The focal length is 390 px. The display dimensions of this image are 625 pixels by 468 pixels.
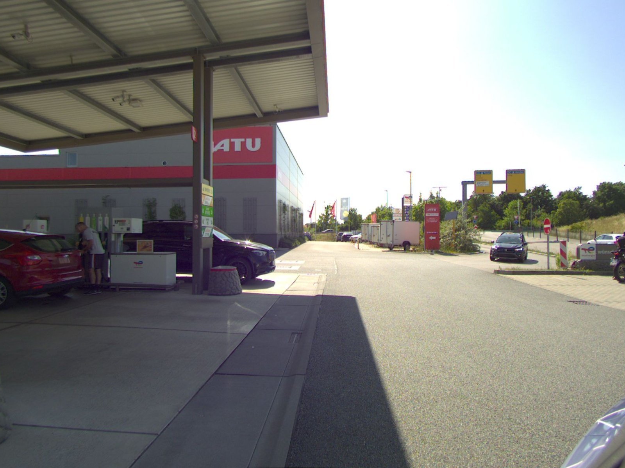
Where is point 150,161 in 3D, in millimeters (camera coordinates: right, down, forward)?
(-12582, -5429, 29639)

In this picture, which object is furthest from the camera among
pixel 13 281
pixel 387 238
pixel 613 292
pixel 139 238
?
pixel 387 238

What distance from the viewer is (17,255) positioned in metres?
6.95

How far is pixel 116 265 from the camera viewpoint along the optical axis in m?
9.40

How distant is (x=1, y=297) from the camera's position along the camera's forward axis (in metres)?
6.88

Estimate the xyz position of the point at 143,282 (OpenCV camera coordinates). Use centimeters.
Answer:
(-415, 113, 936)

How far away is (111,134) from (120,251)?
7397 millimetres

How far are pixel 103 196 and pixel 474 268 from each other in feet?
88.7

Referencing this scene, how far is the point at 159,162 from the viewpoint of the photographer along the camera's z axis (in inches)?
1167

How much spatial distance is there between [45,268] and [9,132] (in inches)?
410

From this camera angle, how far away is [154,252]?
31.5 feet

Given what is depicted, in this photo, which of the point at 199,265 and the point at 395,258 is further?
the point at 395,258

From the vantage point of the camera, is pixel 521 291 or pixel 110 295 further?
pixel 521 291

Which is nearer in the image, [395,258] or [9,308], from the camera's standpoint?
[9,308]

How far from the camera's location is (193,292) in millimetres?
9084

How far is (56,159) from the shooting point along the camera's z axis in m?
30.1

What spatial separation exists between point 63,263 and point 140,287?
6.25 feet

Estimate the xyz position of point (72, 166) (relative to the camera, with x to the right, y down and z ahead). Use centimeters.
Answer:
(-1908, -517, 3009)

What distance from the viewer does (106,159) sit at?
2983 centimetres

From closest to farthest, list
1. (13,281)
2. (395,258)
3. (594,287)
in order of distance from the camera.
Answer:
1. (13,281)
2. (594,287)
3. (395,258)

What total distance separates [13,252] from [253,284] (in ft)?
18.7

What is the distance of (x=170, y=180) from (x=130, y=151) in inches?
937

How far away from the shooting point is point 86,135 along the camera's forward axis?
15.3 metres
